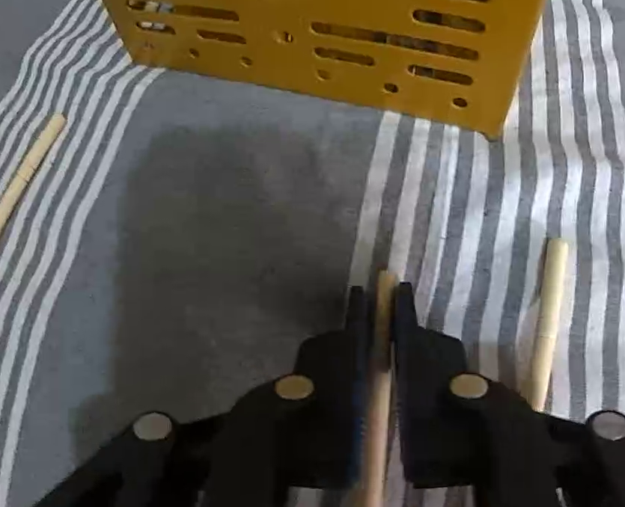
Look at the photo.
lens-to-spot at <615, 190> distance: 13cm
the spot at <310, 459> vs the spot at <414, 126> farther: The spot at <414, 126>
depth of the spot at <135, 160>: 16cm
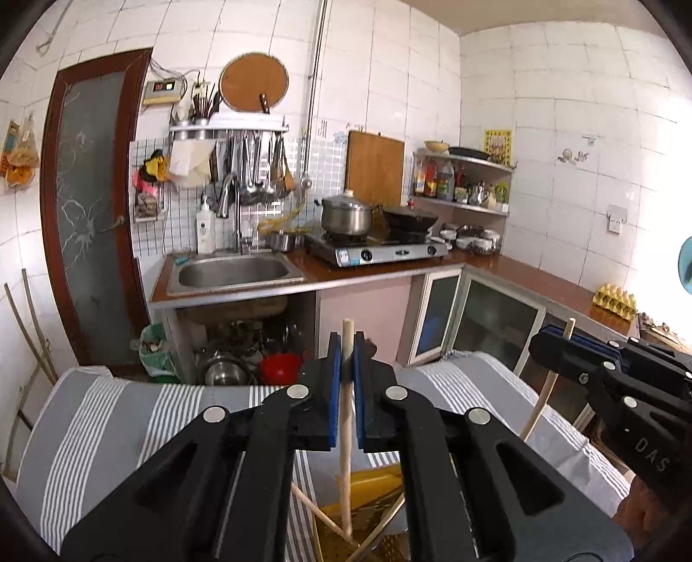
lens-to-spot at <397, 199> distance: 170cm
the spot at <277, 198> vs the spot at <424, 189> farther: The spot at <424, 189>
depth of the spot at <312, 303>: 103cm
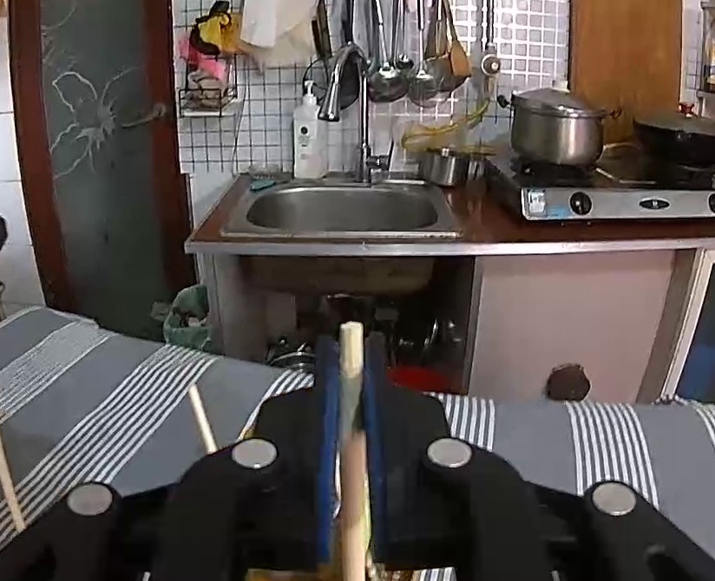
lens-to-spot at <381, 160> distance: 147cm
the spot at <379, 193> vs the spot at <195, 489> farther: The spot at <379, 193>
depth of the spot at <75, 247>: 171cm
